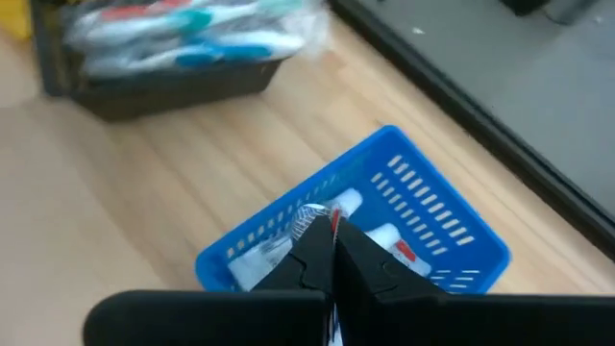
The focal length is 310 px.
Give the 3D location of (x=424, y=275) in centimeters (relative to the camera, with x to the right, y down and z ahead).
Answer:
(8.5, 7.1, 22.0)

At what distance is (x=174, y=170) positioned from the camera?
227 millimetres

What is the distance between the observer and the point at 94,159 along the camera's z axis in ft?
0.72

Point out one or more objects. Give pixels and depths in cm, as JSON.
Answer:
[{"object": "blue basket", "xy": [432, 207], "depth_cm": 21.4}]

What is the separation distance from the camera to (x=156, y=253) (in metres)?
0.20

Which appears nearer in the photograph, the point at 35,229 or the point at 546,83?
the point at 35,229

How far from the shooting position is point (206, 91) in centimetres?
23.2

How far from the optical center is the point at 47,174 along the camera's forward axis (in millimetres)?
208

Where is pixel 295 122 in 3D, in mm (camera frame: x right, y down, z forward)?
(-8, -44, 263)

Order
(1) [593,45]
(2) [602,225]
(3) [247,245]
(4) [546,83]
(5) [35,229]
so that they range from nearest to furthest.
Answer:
(3) [247,245], (5) [35,229], (2) [602,225], (4) [546,83], (1) [593,45]

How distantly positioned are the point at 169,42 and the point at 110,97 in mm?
58

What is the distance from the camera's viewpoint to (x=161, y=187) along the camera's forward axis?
0.721 ft

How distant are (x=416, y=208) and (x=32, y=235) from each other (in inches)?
9.95

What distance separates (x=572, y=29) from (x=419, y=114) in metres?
2.52

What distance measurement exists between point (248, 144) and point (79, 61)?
13.3cm

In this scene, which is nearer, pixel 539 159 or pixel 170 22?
pixel 170 22

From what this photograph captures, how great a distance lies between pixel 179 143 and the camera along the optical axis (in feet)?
0.77

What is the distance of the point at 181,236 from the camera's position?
210 millimetres
